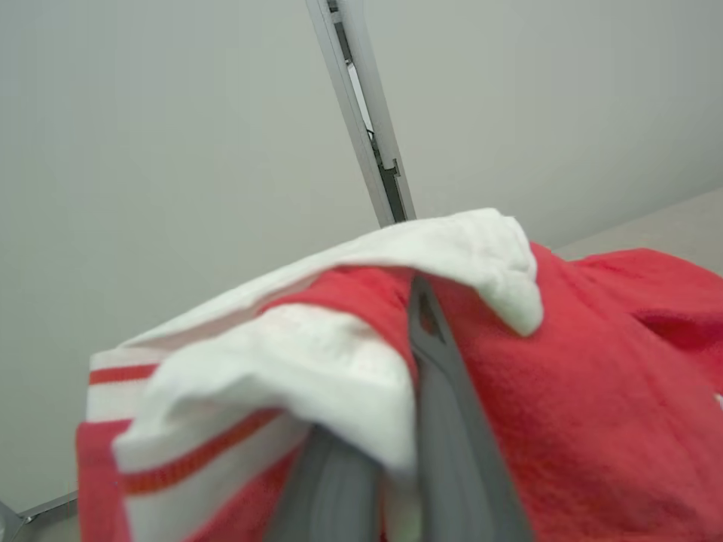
distance camera pixel (x=111, y=277) 26.5 inches.
Camera-to-pixel (x=113, y=69) range? 21.8 inches or so.
camera to pixel (x=469, y=94) distance pls Close to 25.3 inches.
Guess how far pixel (x=45, y=245) is from the lens. About 25.0 inches.
What's the distance to pixel (x=363, y=147) from the camera position? 26.0 inches, roughly.
How far away does pixel (x=47, y=323) sit from the point where this was shot? That's 26.9 inches.
